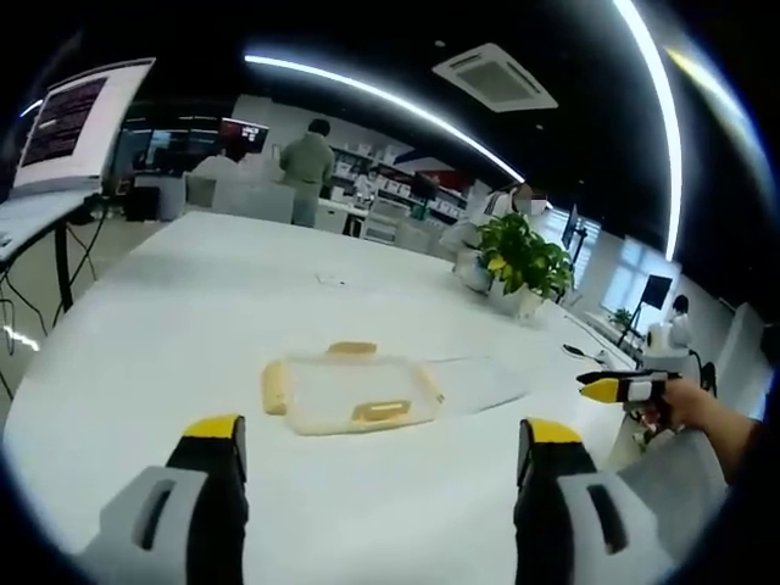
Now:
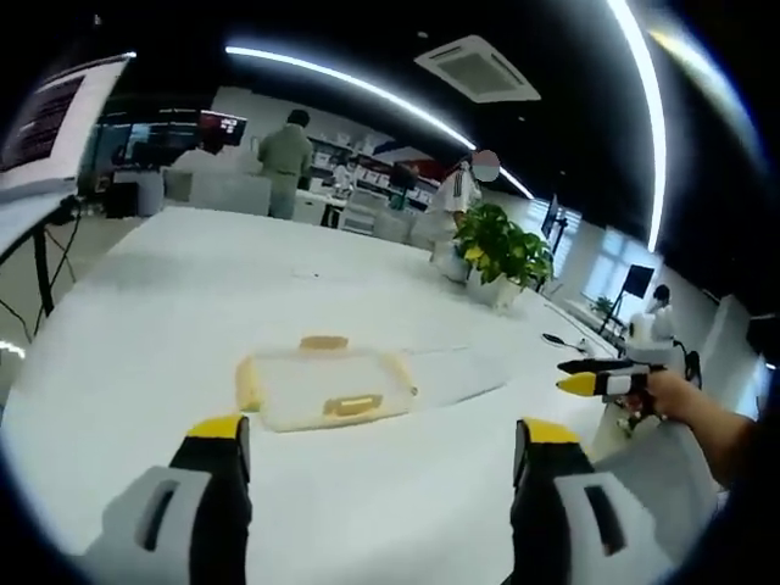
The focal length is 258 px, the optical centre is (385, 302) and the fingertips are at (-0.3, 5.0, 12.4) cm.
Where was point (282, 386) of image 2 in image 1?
[311, 390]
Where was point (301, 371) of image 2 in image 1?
[331, 376]
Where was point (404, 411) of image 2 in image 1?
[430, 418]
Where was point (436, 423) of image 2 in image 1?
[462, 431]
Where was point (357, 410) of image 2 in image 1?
[386, 415]
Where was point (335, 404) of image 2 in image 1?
[364, 409]
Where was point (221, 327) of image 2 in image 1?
[246, 330]
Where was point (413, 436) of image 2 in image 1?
[439, 443]
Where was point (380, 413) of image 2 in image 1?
[408, 420]
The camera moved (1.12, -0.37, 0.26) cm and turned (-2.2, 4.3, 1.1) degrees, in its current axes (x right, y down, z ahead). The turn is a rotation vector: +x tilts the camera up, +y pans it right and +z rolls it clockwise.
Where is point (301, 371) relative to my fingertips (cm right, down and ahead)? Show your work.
Match in image 1: (331, 376)
Lens distortion: small
With the camera's turn undone = (331, 376) rotated by (2.2, -4.3, -1.1) degrees = (312, 368)
Parallax in x = 312 - 301 = 11 px
Pixels from centre = 312 - 385 = -73 px
Depth = (focal length · move right - pixels from centre · move ahead) / parallax = (258 · 1.12 - (-73) · 0.26) / 11 = (288.96 - (-18.98)) / 11 = 307.94 / 11 = 28.0 cm
Right of the camera ≈ -9.7 cm
Down from the camera ≈ 8.0 cm
Offset = (right, down, depth) - fingertips = (-9.7, 8.0, 28.0) - (-0.3, 5.0, 12.4) = (-9.4, 3.0, 15.6) cm
Between the fingers? no
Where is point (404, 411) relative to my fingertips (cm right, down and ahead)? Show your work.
Match in image 1: (430, 418)
Lens distortion: small
With the camera's turn undone = (430, 418) rotated by (2.2, -4.3, -1.1) degrees = (412, 404)
Parallax in x = 412 - 404 = 8 px, too small to triangulate
Depth ≈ 27.3 cm
Right of the camera ≈ 2.1 cm
Down from the camera ≈ 12.3 cm
Offset = (right, down, depth) - fingertips = (2.1, 12.3, 27.3) - (-0.3, 5.0, 12.4) = (2.4, 7.3, 14.9) cm
Between the fingers? no
